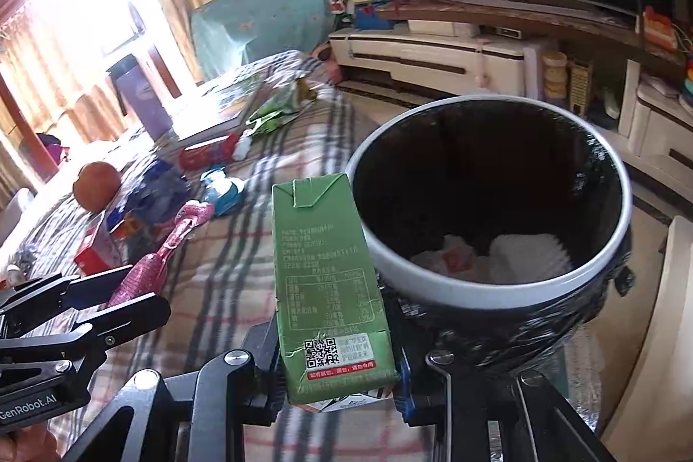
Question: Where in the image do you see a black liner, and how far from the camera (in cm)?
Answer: (x=504, y=333), 13.4 cm

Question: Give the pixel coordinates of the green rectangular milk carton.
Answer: (x=329, y=277)

